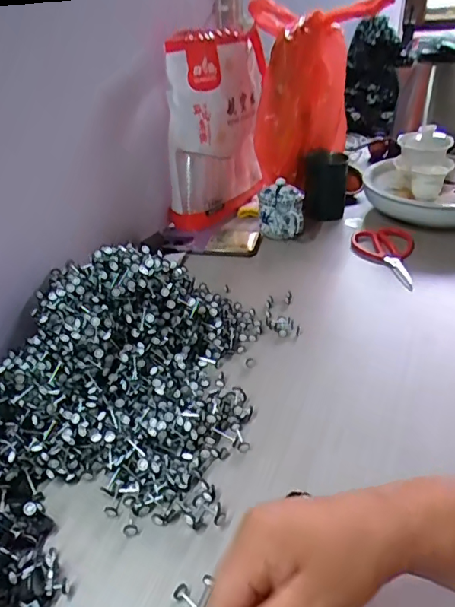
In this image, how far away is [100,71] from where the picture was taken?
675 millimetres

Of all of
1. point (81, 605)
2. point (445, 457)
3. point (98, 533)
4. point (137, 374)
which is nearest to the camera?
point (81, 605)

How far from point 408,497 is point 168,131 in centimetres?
63.0

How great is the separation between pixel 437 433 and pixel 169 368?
37.7 cm

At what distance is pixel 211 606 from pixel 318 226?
669mm

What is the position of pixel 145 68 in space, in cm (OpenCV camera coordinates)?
(-11.2, -32.0, 69.7)

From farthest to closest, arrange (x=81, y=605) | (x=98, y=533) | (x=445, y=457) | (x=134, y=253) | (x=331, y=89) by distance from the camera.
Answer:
(x=331, y=89) > (x=445, y=457) > (x=134, y=253) > (x=98, y=533) > (x=81, y=605)

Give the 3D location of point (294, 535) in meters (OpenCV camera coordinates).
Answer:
(0.036, 0.123, 0.268)

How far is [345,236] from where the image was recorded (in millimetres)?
838

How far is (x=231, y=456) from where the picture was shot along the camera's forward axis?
454 mm

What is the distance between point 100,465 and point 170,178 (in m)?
0.489

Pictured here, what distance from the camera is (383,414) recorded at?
2.177 ft

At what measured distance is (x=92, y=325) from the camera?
19.84 inches

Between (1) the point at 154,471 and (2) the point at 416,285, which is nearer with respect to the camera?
(1) the point at 154,471

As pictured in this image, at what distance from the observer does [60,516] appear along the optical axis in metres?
0.413

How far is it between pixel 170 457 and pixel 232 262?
0.363m

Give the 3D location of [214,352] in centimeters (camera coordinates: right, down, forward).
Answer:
(-1.5, 5.5, 57.1)

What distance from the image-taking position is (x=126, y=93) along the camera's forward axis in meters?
0.700

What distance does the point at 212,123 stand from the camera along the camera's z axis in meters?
0.784

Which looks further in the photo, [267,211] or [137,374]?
[267,211]

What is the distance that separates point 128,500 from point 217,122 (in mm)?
584

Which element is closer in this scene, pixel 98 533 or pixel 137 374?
pixel 98 533

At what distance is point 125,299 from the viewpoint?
21.22 inches
